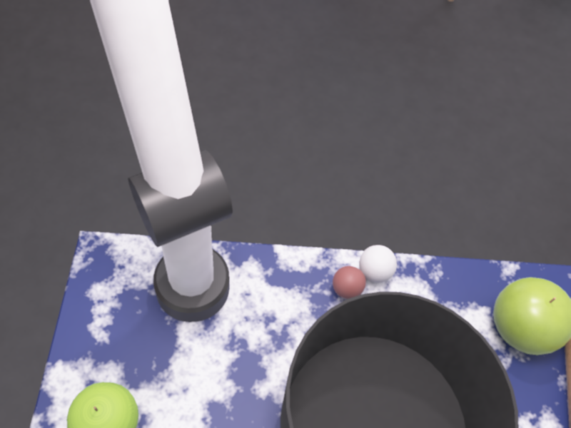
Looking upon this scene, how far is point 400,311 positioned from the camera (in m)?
0.575

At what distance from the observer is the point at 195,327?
0.633 meters

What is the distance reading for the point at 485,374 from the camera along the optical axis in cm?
54.4

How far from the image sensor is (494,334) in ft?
2.152

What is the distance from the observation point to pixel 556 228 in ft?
5.252

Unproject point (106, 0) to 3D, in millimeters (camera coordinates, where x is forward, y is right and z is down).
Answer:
(351, -108, -129)

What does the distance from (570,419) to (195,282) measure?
41.1 cm

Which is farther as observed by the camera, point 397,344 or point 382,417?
point 397,344

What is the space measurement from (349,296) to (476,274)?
16.7 cm

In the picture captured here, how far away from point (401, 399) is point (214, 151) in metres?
1.149

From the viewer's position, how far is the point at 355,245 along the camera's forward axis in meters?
1.524

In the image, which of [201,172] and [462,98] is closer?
[201,172]

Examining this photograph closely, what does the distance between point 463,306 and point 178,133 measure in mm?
411

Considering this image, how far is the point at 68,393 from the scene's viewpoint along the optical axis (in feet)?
1.925

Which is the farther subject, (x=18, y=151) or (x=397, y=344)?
(x=18, y=151)

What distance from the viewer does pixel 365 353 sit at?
62.9 cm

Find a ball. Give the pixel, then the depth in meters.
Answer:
[349, 282], 0.636 meters

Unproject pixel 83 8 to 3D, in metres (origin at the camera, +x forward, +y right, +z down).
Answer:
(1.904, -0.661, -0.675)
